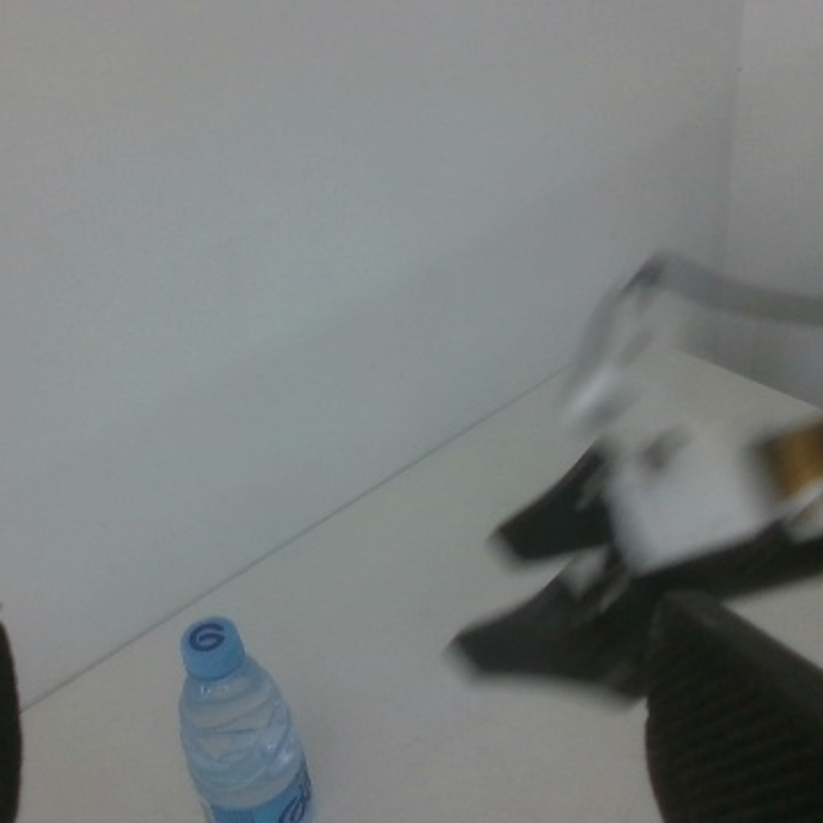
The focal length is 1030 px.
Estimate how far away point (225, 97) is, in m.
0.60
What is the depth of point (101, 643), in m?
0.74
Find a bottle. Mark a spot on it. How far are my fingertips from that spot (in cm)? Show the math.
Where the fingertips would meet: pixel (345, 665), depth ≈ 11.9 cm
Bottle: pixel (238, 734), depth ≈ 55.0 cm
Ahead = object depth - fingertip depth = 55.0 - 11.9 = 43.1 cm
Right of the fingertips ≈ -4.3 cm
Down from the fingertips ≈ 14.0 cm
Distance = sqrt(ahead^2 + right^2 + down^2) = sqrt(43.1^2 + (-4.3)^2 + 14.0^2) = 45.5 cm
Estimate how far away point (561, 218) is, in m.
0.83
